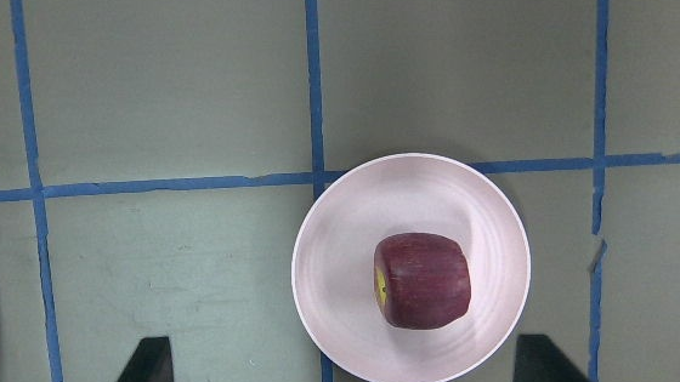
Depth-wise, along the approach, the apple lies in front of the fingers by 0.249 m.
In camera coordinates, the plate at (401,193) has a depth of 0.479 m.
